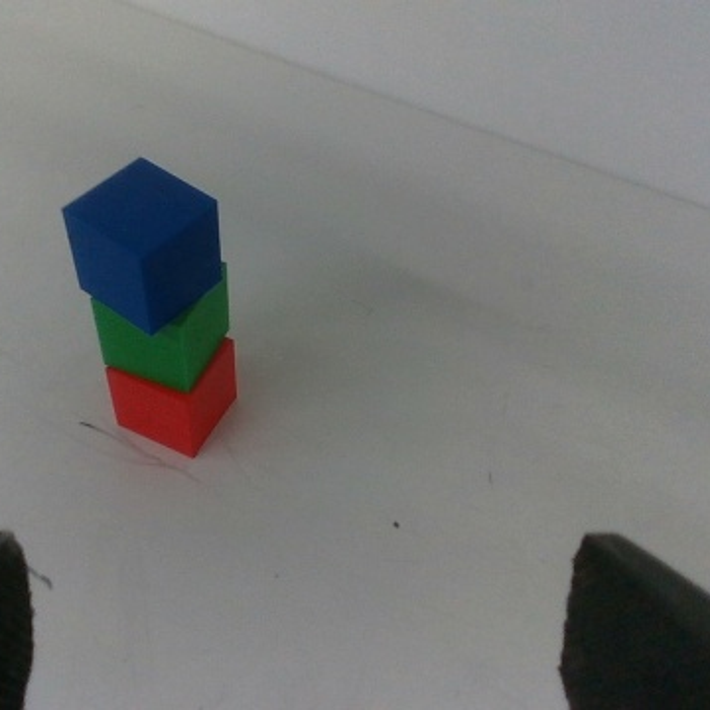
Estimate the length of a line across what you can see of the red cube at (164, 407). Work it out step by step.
Actual span ≈ 6.9 cm
Endpoints: (117, 420), (235, 390)
Span in pixels = √((235 − 117)² + (420 − 390)²) = 122 px
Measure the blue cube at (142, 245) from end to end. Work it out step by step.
Actual span ≈ 7.5 cm
Endpoints: (82, 289), (211, 197)
Span in pixels = √((211 − 82)² + (289 − 197)²) = 158 px
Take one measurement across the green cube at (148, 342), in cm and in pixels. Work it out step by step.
Actual span ≈ 6.6 cm
Endpoints: (104, 354), (228, 322)
Span in pixels = √((228 − 104)² + (354 − 322)²) = 128 px
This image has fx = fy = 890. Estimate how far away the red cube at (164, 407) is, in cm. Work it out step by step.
Depth = focal length × actual span ÷ span in pixels = 890 × 6.9 ÷ 122 = 50.3 cm
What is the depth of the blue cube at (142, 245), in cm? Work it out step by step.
Depth = focal length × actual span ÷ span in pixels = 890 × 7.5 ÷ 158 = 42.2 cm
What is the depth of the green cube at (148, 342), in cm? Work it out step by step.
Depth = focal length × actual span ÷ span in pixels = 890 × 6.6 ÷ 128 = 45.9 cm
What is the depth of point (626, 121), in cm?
62.2
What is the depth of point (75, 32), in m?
0.766
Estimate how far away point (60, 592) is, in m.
0.443
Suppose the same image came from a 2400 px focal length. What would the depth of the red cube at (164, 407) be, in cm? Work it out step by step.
Depth = focal length × actual span ÷ span in pixels = 2400 × 6.9 ÷ 122 = 135.7 cm
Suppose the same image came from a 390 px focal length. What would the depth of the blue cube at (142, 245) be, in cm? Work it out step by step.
Depth = focal length × actual span ÷ span in pixels = 390 × 7.5 ÷ 158 = 18.5 cm
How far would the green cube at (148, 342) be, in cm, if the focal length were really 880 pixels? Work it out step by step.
Depth = focal length × actual span ÷ span in pixels = 880 × 6.6 ÷ 128 = 45.4 cm
